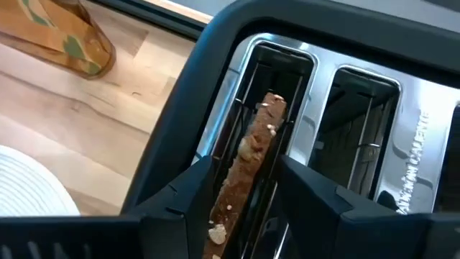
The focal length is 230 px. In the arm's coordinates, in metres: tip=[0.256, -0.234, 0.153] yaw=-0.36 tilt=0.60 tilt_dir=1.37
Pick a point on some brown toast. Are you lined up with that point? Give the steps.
Brown toast: at (248, 169)
Spot straight below the gripper: (252, 170)
Gap right in the image: about -0.002 m
Gap up in the image: about -0.001 m
Image right, in the arm's axes = (cos(yaw), sin(yaw)) = (cos(-0.36), sin(-0.36)) = (0.936, -0.352)
Image up, in the arm's axes = (-sin(yaw), cos(yaw)) = (0.352, 0.936)
Move = gap right * image right + gap up * image up = -0.002 * (0.936, -0.352) + (-0.001) * (0.352, 0.936) = (-0.002, 0.000) m
Goal = tip + move = (0.256, -0.234) + (-0.002, 0.000) = (0.254, -0.234) m
Distance to move = sqrt((-0.002)^2 + 0.000^2) = 0.002 m
Lined up (within 0.02 m)? 0.002 < 0.02, so yes
